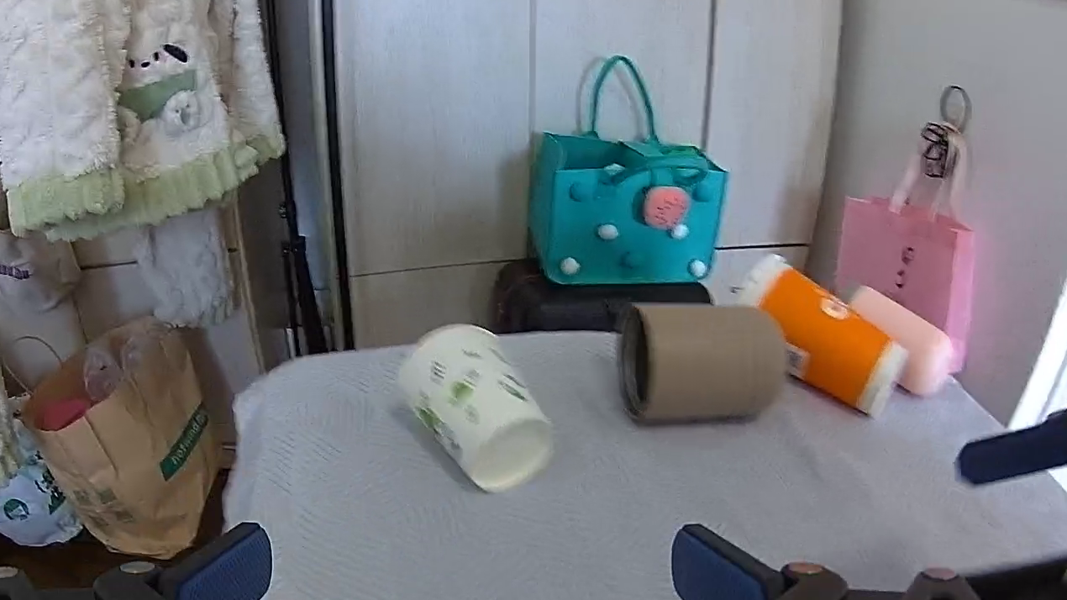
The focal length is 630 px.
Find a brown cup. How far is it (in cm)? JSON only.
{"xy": [700, 372], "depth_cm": 36.3}
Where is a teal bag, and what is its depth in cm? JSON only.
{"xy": [625, 218], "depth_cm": 88.4}
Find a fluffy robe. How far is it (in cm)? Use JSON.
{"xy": [36, 74], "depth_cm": 40.9}
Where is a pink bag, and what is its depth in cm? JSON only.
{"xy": [907, 267], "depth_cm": 88.4}
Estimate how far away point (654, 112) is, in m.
1.00
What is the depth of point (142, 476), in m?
0.88
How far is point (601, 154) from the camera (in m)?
0.95
